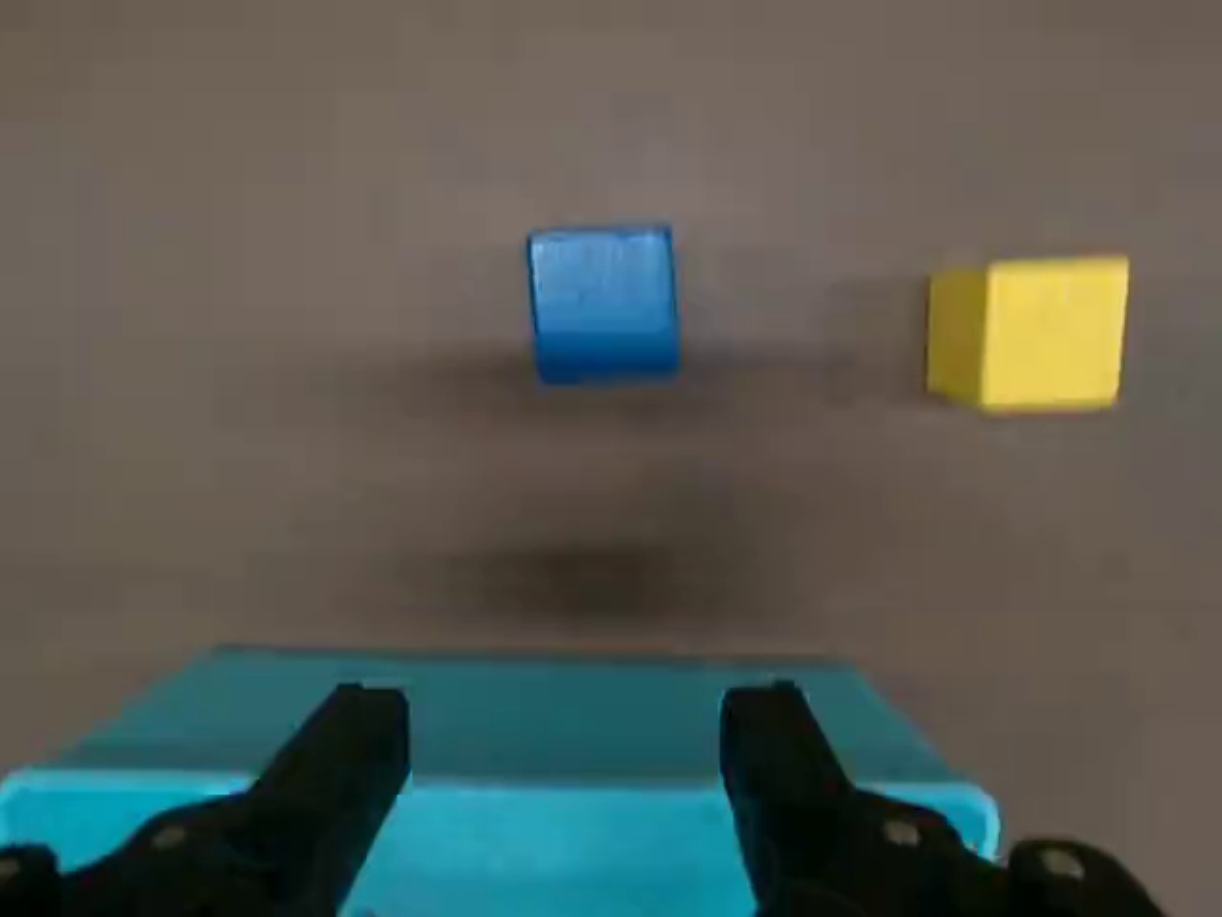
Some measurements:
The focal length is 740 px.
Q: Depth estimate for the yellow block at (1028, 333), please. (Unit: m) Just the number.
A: 0.254
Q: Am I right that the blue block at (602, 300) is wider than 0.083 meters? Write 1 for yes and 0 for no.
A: 0
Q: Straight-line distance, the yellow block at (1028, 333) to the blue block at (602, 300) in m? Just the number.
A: 0.148
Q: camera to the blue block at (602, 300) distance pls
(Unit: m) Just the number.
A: 0.249
